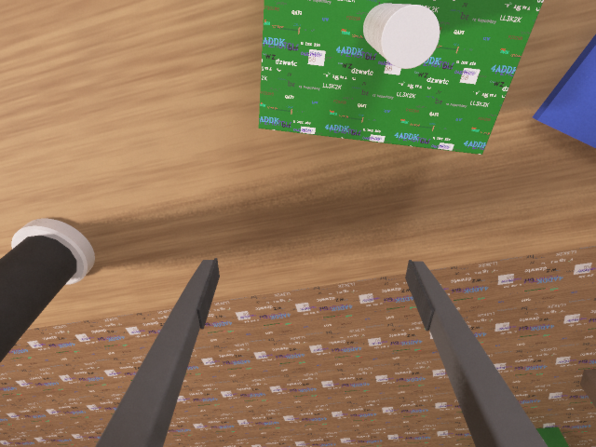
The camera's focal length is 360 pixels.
Has the cylinder at pixel [402, 33] got more than 8 centimetres of space between it and the camera?
[A] Yes
[B] No

[A] Yes

Does the camera see the spot at pixel [250, 323] from a shorter distance than the spot at pixel [311, 125]?
[A] No
[B] Yes

[A] No

Would the box at pixel [383, 98] be farther from the viewpoint than the spot at pixel [9, 213]?
[A] Yes
[B] No

[B] No

How much more distant from the viewpoint is the spot at pixel [144, 346] than the spot at pixel [363, 14]?
[A] 1024 centimetres
[B] 277 centimetres
[C] 144 centimetres
[D] 533 centimetres

[C] 144 centimetres

Need to know the nearer one: the spot at pixel [595, 159] or the spot at pixel [11, 0].
[A] the spot at pixel [595, 159]
[B] the spot at pixel [11, 0]

[B] the spot at pixel [11, 0]

